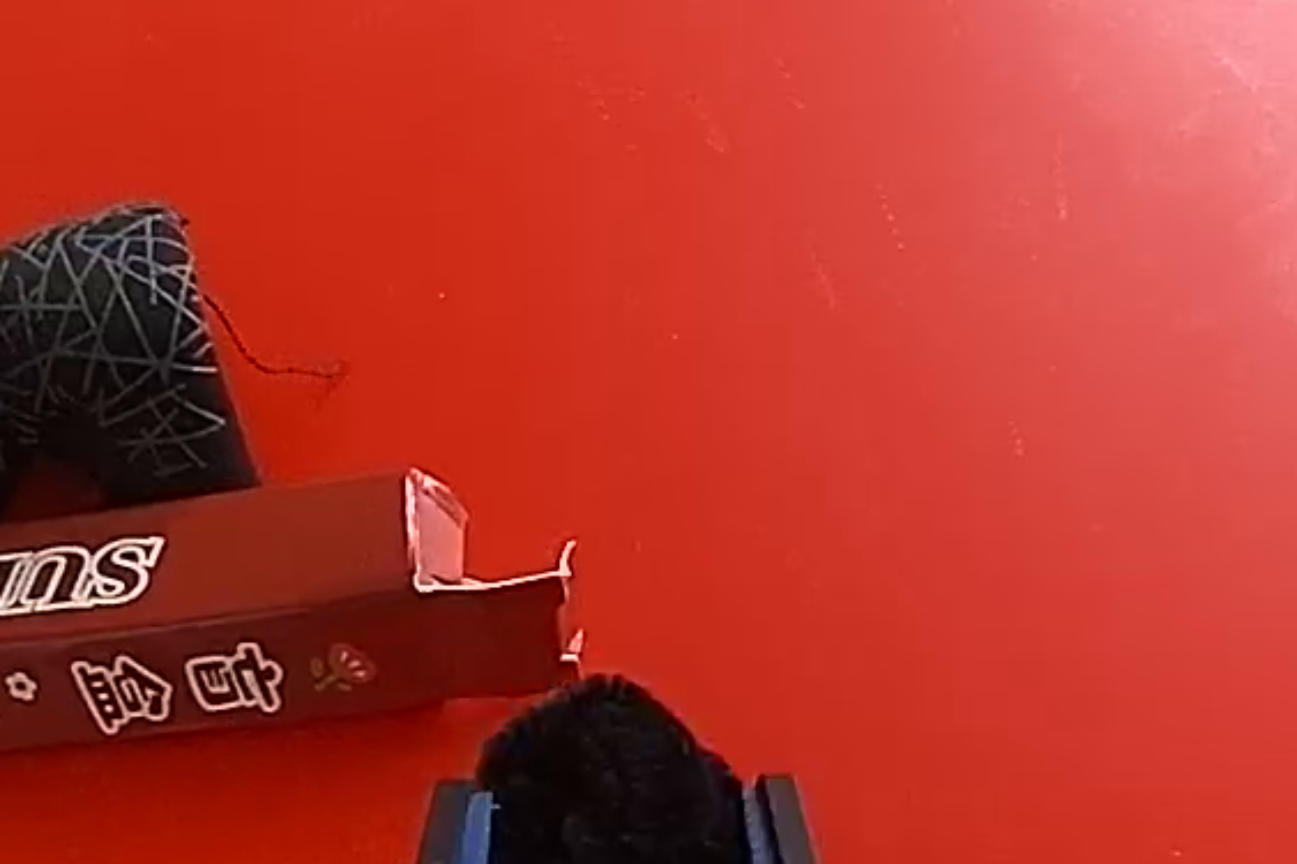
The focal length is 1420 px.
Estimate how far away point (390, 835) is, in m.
0.152
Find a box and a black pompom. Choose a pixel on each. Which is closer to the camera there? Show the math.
Box: at (316, 600), depth ≈ 14.9 cm
Black pompom: at (609, 809), depth ≈ 10.9 cm
Compare the depths: 10.9 < 14.9
Answer: black pompom
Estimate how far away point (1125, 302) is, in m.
0.182
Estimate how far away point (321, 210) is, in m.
0.199
